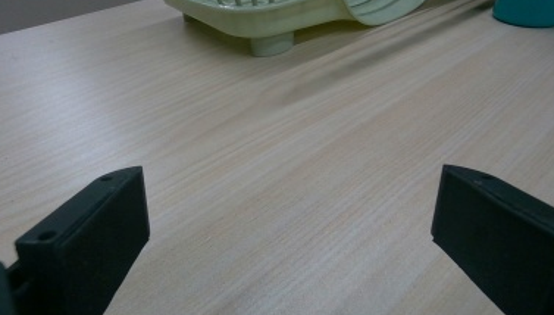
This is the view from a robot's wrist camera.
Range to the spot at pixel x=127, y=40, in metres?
0.33 metres.
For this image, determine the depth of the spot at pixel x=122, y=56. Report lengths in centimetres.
30 centimetres.
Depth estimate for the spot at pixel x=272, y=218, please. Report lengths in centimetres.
15 centimetres.
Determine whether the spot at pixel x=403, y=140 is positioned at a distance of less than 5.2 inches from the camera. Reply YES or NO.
NO.
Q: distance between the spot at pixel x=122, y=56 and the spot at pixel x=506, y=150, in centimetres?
32 centimetres.
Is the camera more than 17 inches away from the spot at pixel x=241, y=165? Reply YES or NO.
NO.
